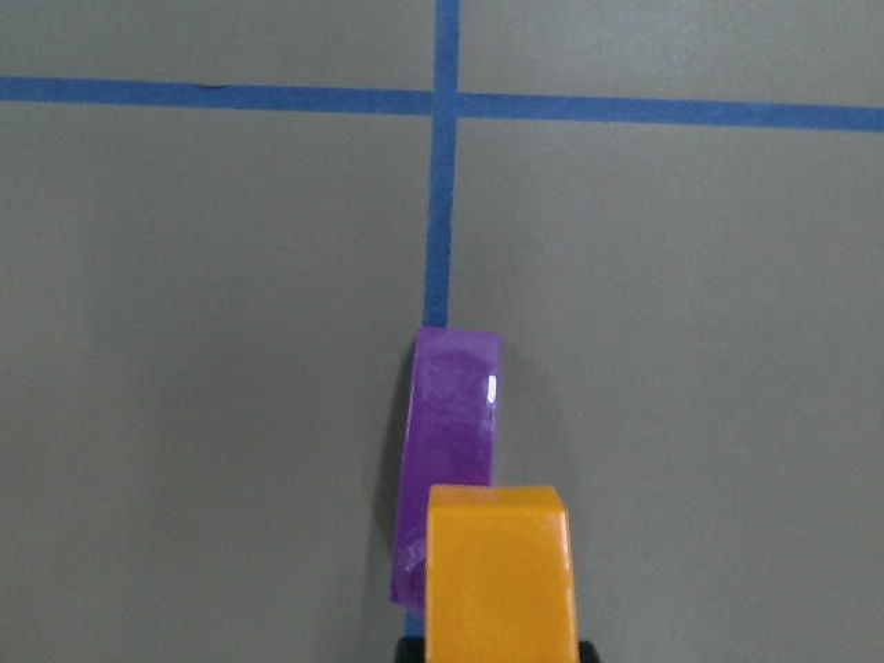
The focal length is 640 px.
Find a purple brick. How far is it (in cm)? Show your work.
Location: (456, 372)
Edge pixels: (402, 469), (490, 477)
Size in pixels = √((490 − 402)² + (477 − 469)²) = 88 px
Real size ≈ 3.0 cm
Depth = focal length × real size / size in pixels = 640 × 3.0 / 88 = 21.8 cm
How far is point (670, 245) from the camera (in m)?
0.256
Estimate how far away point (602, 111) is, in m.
0.258
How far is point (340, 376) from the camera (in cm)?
25.4
